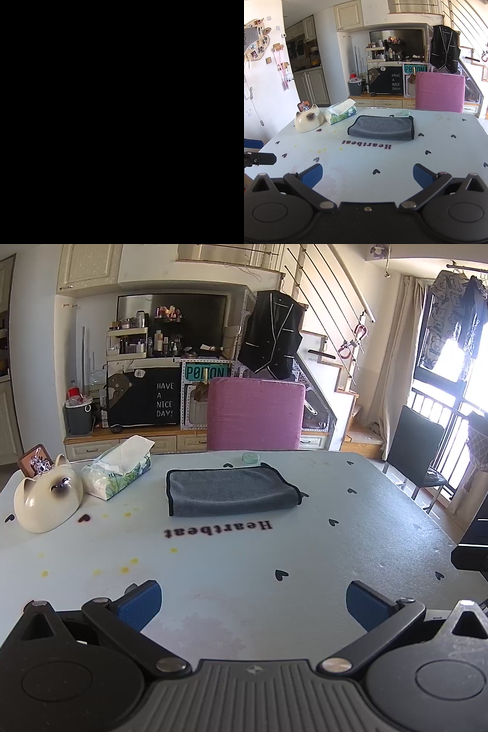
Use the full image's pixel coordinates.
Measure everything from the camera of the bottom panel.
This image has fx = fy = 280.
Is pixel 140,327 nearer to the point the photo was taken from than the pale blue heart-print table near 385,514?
no
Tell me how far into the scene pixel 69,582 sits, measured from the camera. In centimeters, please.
~39.1 centimeters
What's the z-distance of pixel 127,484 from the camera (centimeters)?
~64.4 centimeters
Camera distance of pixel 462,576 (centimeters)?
~48.9 centimeters
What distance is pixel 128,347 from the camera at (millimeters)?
~1865 millimeters
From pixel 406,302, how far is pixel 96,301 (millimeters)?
~3051 millimeters
